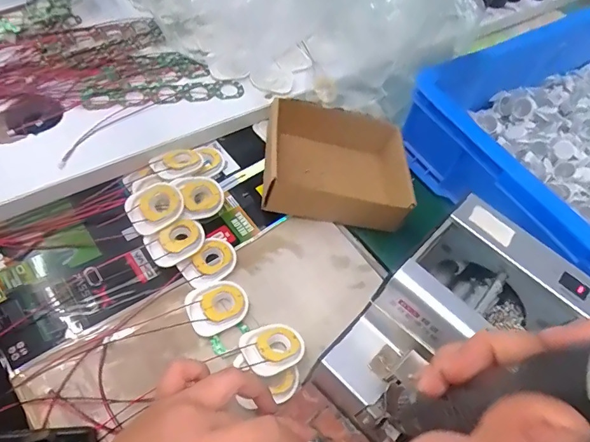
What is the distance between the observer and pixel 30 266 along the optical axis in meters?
0.41

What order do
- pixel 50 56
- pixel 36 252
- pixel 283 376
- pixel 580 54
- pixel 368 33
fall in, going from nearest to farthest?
pixel 283 376 < pixel 36 252 < pixel 50 56 < pixel 368 33 < pixel 580 54

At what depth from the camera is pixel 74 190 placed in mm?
453

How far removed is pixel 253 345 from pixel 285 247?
11.6 centimetres

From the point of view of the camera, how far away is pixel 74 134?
47.5 cm

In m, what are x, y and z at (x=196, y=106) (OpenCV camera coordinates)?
(-0.122, -0.143, 0.527)

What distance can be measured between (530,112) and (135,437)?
0.61 metres

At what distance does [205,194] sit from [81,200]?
131 mm

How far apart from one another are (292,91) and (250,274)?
266 millimetres

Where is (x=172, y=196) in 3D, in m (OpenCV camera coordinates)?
(-0.127, -0.025, 0.439)

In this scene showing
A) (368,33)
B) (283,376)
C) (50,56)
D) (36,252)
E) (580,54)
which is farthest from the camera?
(580,54)

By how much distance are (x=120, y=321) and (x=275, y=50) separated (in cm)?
40.1

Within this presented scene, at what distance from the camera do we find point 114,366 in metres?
0.38

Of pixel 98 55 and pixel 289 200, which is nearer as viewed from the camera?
pixel 289 200

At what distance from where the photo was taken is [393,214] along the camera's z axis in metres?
0.47

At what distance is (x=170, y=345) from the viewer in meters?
0.39

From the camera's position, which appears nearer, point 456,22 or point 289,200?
point 289,200

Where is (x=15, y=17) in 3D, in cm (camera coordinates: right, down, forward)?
(-36.3, -26.5, 55.0)

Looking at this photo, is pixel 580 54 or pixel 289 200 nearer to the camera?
pixel 289 200

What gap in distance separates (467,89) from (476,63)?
0.03 m

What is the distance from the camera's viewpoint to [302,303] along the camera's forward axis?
0.44 m

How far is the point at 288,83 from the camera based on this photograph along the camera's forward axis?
57.9cm

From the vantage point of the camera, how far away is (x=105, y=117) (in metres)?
0.49
